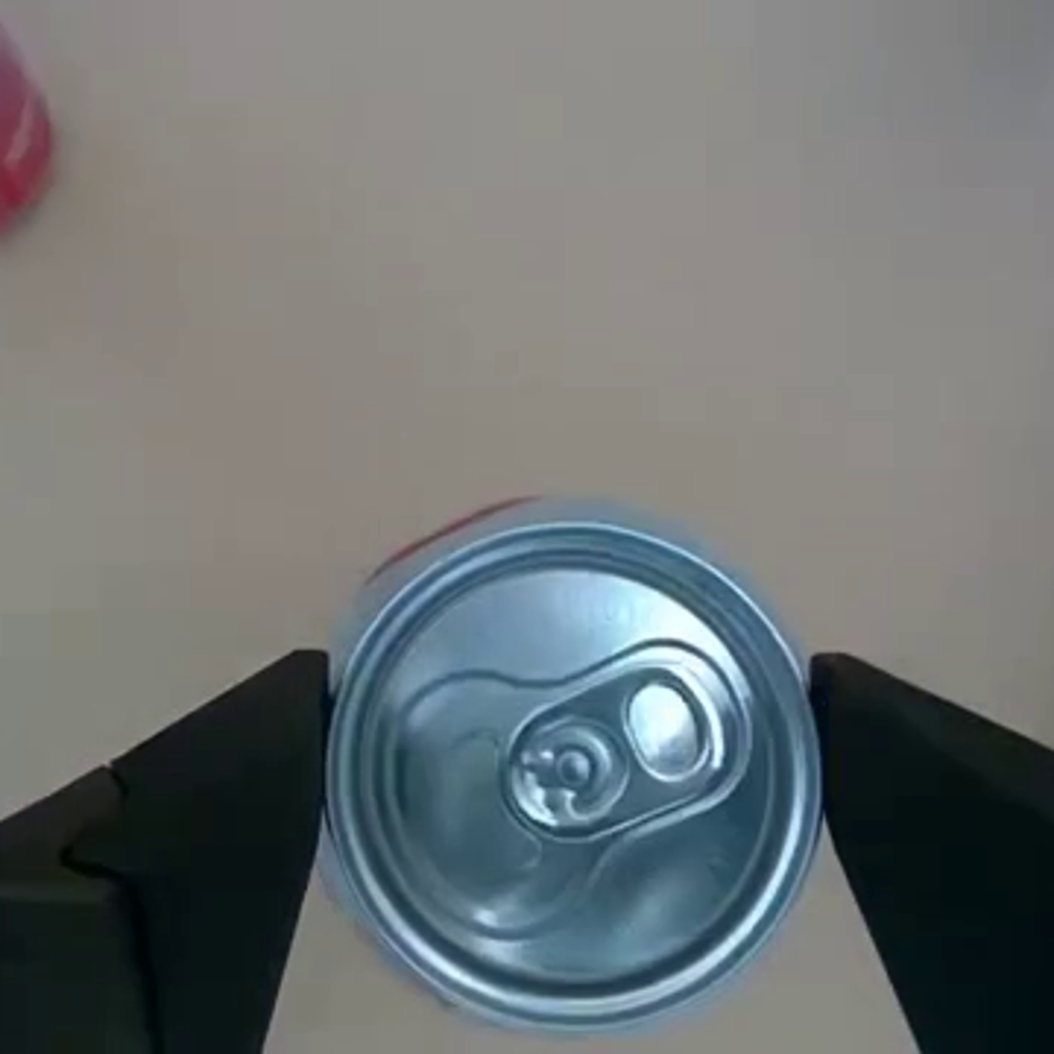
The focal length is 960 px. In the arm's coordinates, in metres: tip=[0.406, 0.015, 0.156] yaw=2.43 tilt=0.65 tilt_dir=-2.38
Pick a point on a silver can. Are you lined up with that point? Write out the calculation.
Silver can: at (578, 768)
Spot straight below the gripper: (572, 693)
Error right in the image ≈ -0.001 m
Error up in the image ≈ -0.009 m
Image right, in the arm's axes = (cos(yaw), sin(yaw)) = (cos(2.43), sin(2.43)) = (-0.757, 0.653)
Image up, in the arm's axes = (-sin(yaw), cos(yaw)) = (-0.653, -0.757)
Move = error right · image right + error up · image up = -0.001 · (-0.757, 0.653) + (-0.009) · (-0.653, -0.757) = (0.007, 0.006) m
New position = tip + move = (0.406, 0.015) + (0.007, 0.006) = (0.413, 0.021) m
Length of the move = √(0.007² + 0.006²) = 0.009 m
Lined up (within 0.02 m)? 0.009 < 0.02, so yes
